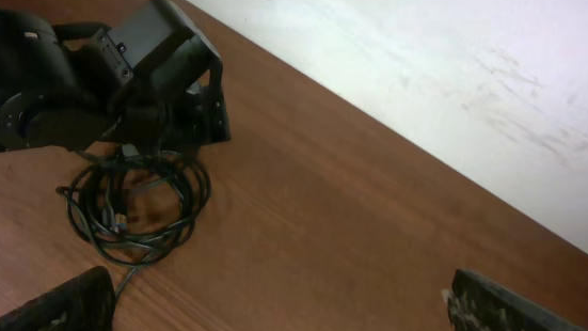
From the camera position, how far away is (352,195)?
51.6 cm

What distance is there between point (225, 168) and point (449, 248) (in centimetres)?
34.9

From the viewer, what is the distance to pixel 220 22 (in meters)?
0.59

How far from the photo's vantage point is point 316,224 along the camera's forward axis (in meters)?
0.48

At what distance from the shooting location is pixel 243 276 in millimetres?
429

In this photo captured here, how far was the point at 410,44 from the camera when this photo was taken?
0.46m

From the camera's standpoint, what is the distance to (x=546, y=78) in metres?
0.41

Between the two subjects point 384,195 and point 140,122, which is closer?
point 140,122

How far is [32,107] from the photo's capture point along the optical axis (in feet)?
0.60

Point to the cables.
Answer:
[137,207]

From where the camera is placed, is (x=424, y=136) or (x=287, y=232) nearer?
(x=287, y=232)

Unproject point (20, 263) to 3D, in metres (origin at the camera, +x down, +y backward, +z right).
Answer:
(0.108, -0.372, -0.302)

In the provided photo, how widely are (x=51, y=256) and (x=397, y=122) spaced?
1.685 feet

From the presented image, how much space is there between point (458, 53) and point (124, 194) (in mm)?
455

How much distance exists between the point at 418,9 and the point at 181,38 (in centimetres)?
30.5

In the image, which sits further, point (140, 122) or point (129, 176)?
point (129, 176)

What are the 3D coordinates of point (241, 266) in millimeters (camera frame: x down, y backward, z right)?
(126, -433, -65)

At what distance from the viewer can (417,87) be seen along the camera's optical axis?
1.641ft
